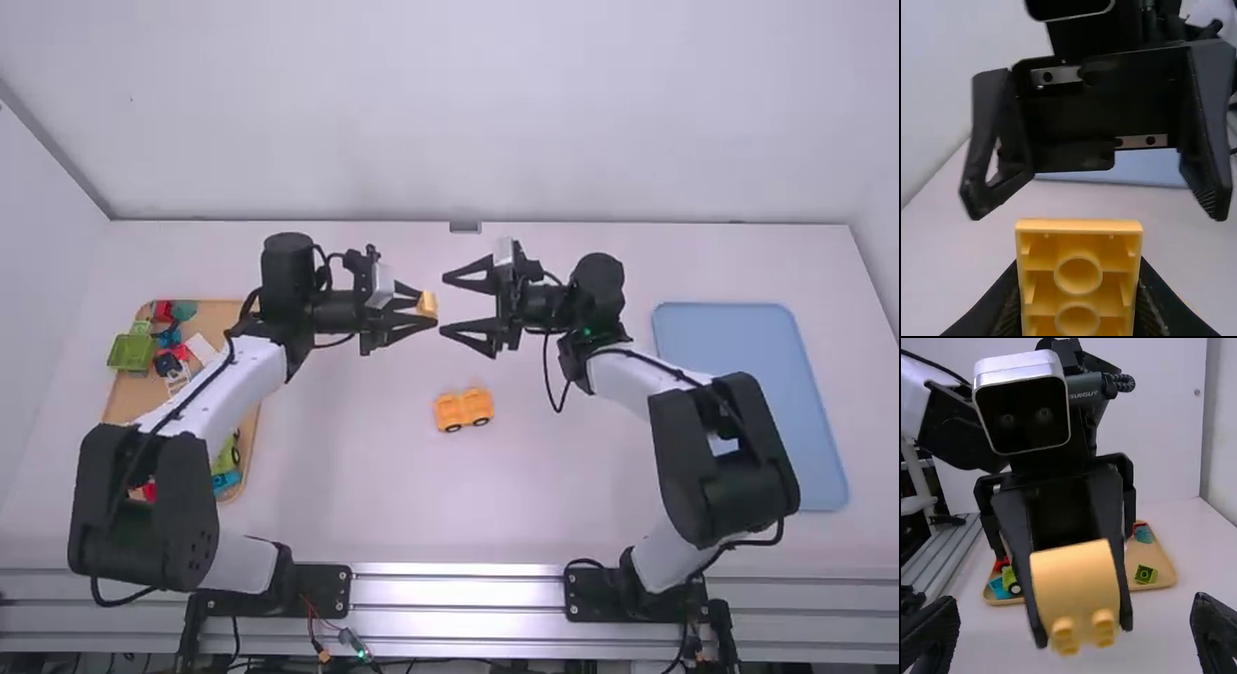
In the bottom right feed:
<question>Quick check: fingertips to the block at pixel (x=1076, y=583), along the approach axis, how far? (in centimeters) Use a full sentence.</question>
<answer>Along where the gripper points, the separation between its tips and the block at pixel (x=1076, y=583) is 1.2 centimeters.</answer>
